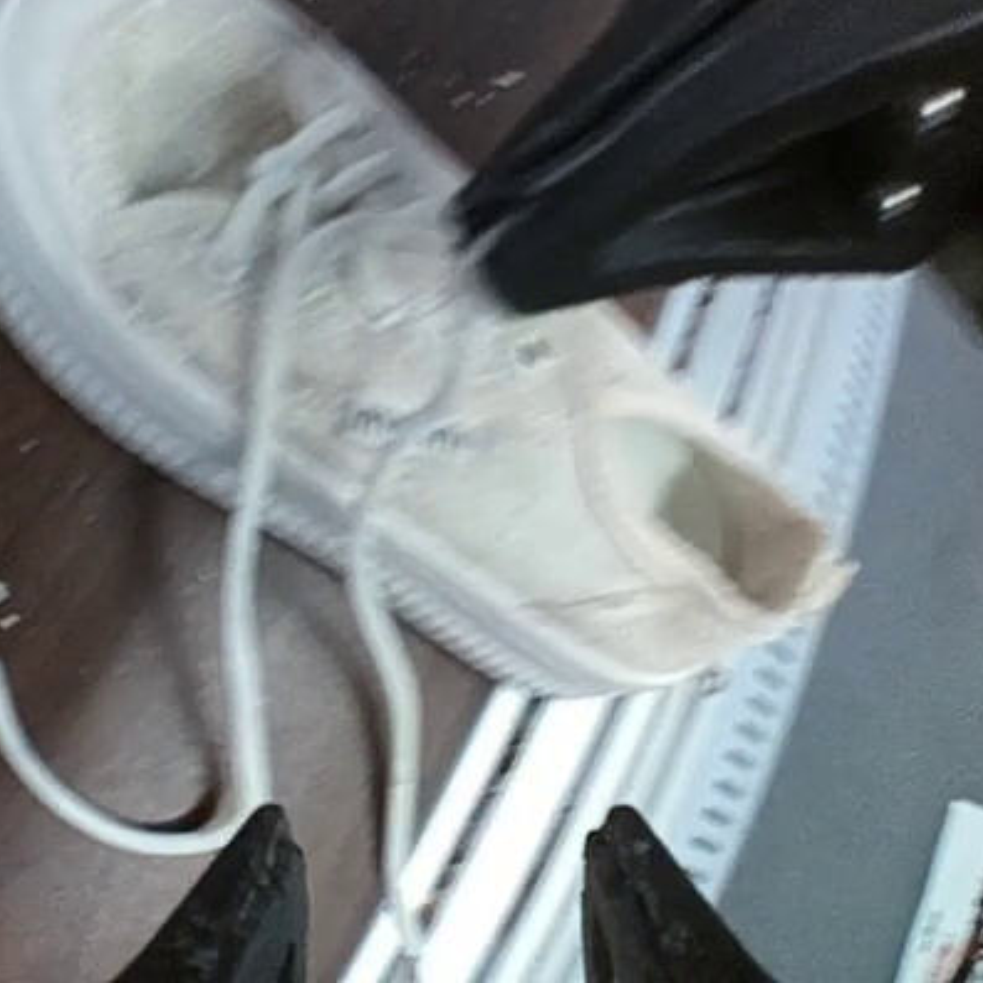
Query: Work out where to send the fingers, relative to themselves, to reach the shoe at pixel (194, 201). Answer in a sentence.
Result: I can touch the shoe at pixel (194, 201) with my fingertips by moving 0.050 m left, 0.060 m up and 0.095 m forward.
